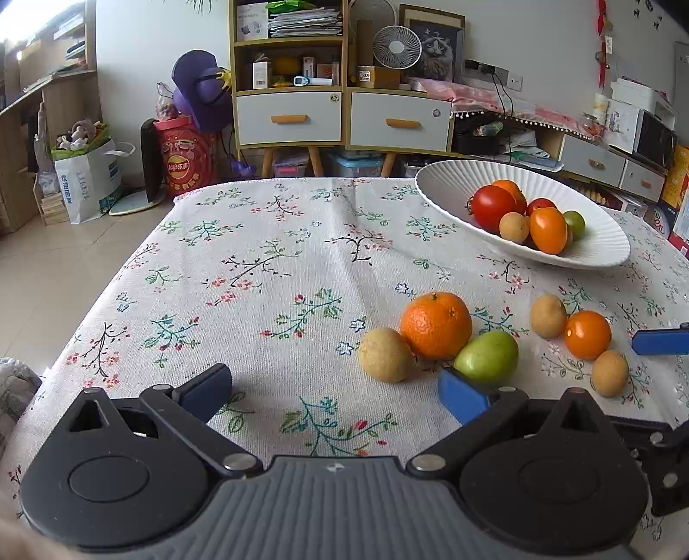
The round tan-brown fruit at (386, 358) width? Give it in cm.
Just about 2.4 centimetres.
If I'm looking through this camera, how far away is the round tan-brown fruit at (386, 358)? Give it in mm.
Close to 142 millimetres.
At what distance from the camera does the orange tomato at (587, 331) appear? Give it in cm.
Close to 14.6 centimetres.
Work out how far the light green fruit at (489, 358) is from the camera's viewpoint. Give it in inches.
The depth is 5.4 inches.
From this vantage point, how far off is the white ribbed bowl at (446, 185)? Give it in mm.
Around 286 millimetres.
